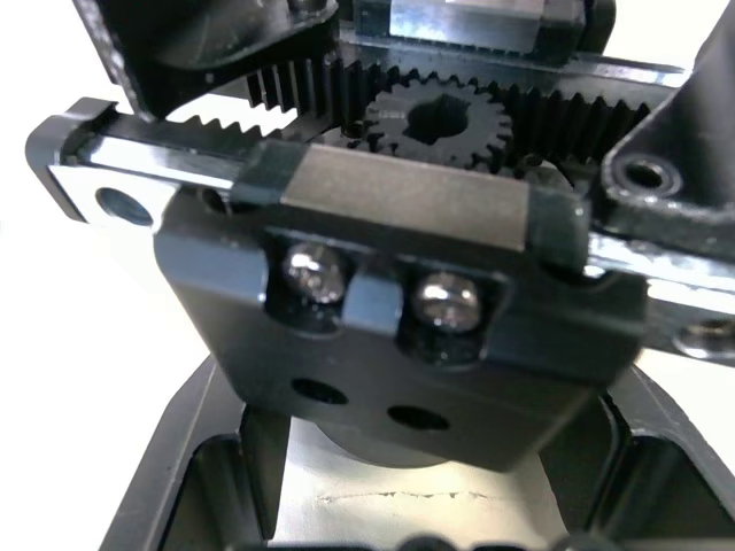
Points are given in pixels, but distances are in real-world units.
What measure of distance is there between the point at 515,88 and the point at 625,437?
5.0cm

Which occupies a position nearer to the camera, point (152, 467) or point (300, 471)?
point (152, 467)

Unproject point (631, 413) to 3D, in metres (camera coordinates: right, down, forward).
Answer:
(0.037, 0.020, 0.062)

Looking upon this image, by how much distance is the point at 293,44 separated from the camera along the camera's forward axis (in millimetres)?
62

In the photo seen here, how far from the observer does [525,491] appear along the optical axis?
0.087 m

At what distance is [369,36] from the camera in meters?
0.071

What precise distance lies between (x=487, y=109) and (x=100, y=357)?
0.099m

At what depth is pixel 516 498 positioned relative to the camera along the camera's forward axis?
8.7 centimetres

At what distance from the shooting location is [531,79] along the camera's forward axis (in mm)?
61

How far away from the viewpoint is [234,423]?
61 millimetres

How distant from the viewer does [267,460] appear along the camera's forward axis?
0.231ft

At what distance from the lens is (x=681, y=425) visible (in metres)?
0.061

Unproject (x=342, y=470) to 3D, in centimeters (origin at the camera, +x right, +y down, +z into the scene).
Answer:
(-0.5, 4.0, 9.2)

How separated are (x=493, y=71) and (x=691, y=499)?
62 millimetres

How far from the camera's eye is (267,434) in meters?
0.071

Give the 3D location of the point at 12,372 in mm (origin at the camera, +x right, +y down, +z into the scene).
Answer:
(-81, 23, 102)

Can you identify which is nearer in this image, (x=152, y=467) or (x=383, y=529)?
(x=152, y=467)

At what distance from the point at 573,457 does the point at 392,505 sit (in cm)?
3.7

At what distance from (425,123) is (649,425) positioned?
0.169 ft

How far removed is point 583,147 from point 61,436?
11.3 centimetres

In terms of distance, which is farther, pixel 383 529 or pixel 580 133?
pixel 383 529
